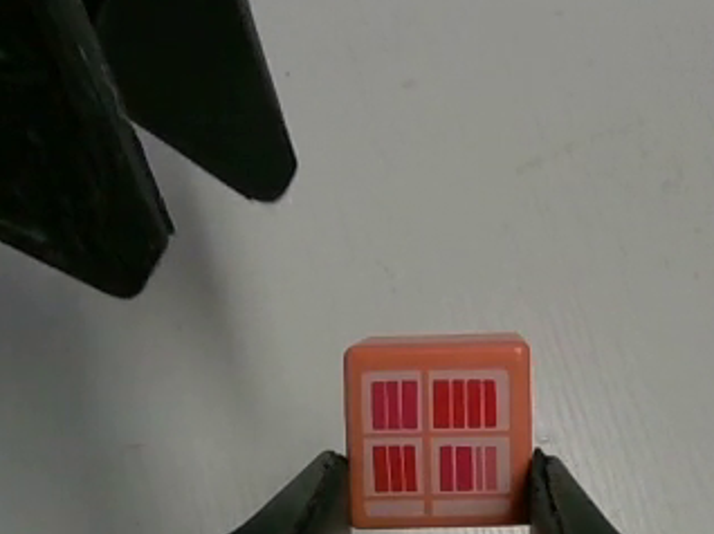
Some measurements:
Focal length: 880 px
Prompt: Compute the norm of the vector from the surface at 28,279 to the surface at 701,229.
Response: 10.8 inches

Prompt: Estimate the camera's range to the surface at 245,431.
Response: 13.1 inches

Prompt: Give the depth of the surface at 432,420 relative to the camera.
Response: 5.5 inches

Prompt: how far away is the surface at 578,366 from the surface at 432,420
Response: 8.4 inches

Prompt: Are the camera and the surface at 218,117 separated by more than 4 inches?
Response: Yes

Prompt: Report the depth value at the surface at 28,279.
Response: 14.3 inches

